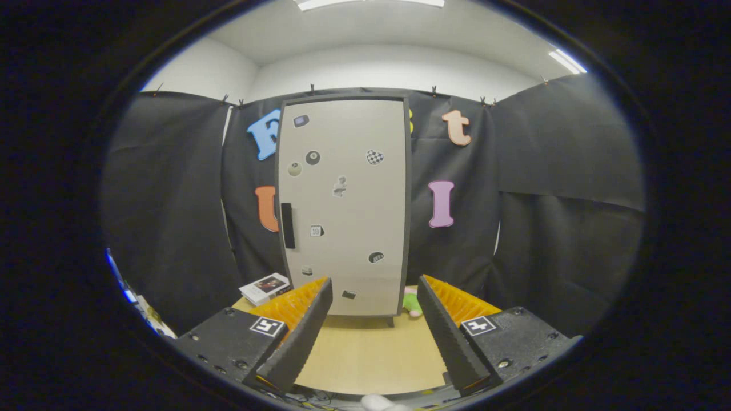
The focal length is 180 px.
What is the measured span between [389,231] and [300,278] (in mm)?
369

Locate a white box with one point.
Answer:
(265, 287)

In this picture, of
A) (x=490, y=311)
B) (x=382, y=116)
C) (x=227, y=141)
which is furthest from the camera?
(x=227, y=141)

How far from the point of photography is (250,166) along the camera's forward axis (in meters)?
1.096

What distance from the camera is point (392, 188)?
53.8 centimetres

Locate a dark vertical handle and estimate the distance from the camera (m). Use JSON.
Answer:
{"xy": [288, 225], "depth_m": 0.533}

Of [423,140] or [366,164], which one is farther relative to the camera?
[423,140]

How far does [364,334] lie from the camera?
59.9 centimetres

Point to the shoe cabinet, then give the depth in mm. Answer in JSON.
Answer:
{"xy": [344, 208], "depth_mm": 546}

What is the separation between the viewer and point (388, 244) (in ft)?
1.833

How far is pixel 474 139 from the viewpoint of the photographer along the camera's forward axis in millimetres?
1042

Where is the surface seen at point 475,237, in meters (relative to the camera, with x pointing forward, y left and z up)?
(1.122, -0.730, -0.240)

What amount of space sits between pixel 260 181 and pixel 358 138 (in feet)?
3.069

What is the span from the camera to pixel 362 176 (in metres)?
0.534

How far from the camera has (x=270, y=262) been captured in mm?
1142

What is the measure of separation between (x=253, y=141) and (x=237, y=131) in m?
0.231

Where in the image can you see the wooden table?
[366, 354]

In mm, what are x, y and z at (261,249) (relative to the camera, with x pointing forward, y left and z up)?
(1138, 799, -351)

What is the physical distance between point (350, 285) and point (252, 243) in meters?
0.961

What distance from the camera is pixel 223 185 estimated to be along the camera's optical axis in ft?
3.402

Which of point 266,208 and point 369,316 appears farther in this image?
point 266,208
